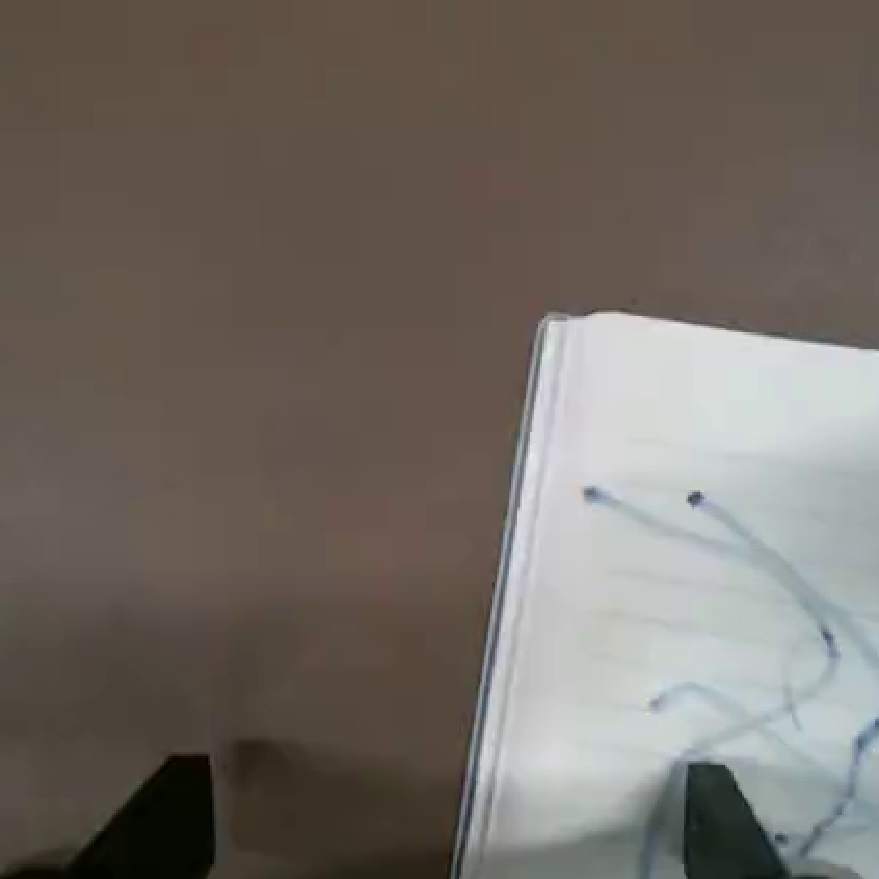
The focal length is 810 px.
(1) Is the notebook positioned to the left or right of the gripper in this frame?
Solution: right
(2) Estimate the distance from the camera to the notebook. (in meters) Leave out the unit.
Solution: 0.14
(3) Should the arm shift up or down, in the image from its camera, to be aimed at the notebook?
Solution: up
